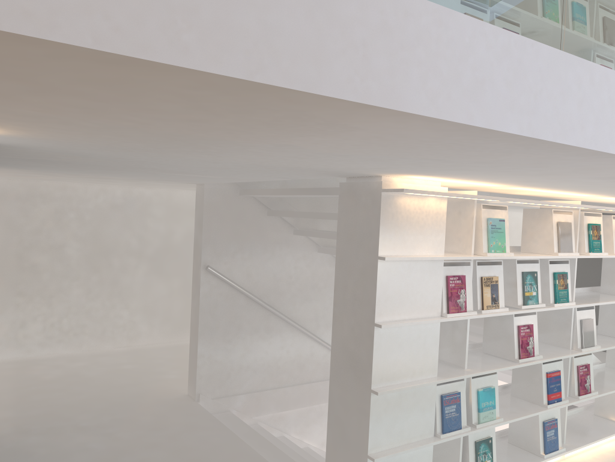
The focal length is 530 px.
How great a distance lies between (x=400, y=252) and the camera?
8.82 ft

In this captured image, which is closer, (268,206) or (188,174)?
(188,174)

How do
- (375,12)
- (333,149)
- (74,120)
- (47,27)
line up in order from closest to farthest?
(47,27) < (375,12) < (74,120) < (333,149)

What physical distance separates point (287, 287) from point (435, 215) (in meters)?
2.37

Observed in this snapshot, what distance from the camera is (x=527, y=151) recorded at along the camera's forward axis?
149 centimetres

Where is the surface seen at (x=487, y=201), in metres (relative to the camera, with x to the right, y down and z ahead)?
(1.04, -0.17, 3.08)

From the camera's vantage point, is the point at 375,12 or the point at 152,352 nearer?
the point at 375,12

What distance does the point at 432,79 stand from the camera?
1.06 metres

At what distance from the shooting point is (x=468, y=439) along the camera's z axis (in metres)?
3.09

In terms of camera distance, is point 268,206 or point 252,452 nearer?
point 252,452

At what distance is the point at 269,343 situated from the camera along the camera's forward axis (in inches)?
191

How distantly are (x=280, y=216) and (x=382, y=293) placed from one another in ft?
7.68

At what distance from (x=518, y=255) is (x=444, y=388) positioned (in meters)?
0.91

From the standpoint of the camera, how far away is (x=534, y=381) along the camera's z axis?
11.5 ft

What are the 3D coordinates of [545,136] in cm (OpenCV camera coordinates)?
(57, -23, 128)

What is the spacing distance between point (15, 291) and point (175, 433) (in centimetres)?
270

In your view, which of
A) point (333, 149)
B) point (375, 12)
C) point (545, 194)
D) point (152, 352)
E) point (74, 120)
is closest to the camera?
point (375, 12)

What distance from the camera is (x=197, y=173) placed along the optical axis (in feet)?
10.3

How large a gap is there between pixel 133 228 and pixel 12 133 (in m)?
4.51

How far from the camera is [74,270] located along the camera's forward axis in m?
5.71

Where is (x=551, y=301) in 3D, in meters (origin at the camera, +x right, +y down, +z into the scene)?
(1.57, 0.45, 3.44)

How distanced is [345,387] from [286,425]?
246 cm

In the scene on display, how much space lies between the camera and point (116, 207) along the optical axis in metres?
5.92
